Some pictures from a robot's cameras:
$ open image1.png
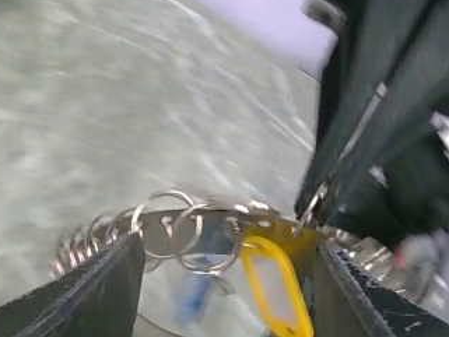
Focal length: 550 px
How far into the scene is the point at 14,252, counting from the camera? 0.410 metres
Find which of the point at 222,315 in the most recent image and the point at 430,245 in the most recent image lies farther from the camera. The point at 430,245 in the most recent image
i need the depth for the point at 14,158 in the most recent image 0.461 metres
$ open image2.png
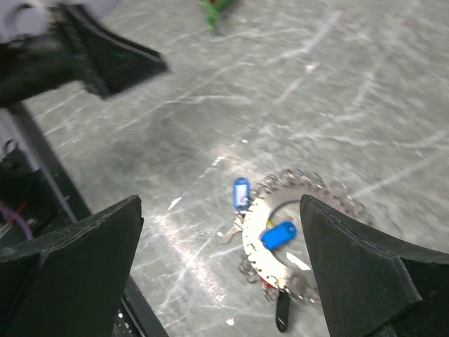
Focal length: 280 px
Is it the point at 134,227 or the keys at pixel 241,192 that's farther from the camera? The keys at pixel 241,192
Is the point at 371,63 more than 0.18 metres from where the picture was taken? Yes
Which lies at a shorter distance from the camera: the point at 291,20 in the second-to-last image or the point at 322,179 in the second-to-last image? The point at 322,179 in the second-to-last image
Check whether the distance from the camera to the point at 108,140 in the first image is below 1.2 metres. Yes
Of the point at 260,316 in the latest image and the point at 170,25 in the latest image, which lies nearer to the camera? The point at 260,316 in the latest image
